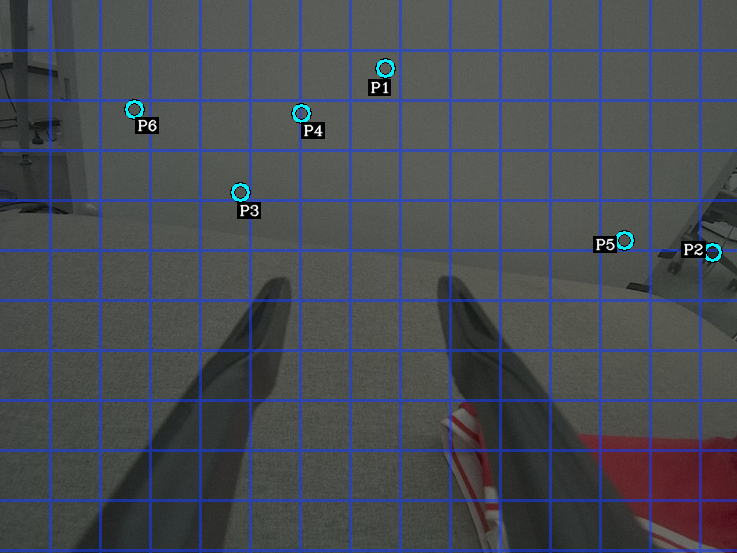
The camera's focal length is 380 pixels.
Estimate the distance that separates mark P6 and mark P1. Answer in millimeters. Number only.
415
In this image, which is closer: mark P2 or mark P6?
mark P6
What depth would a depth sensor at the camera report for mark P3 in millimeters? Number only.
676
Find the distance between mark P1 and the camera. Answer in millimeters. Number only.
589
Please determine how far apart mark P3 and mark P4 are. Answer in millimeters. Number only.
182
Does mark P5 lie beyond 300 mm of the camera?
Yes
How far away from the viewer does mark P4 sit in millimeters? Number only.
612
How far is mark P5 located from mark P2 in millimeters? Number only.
2145
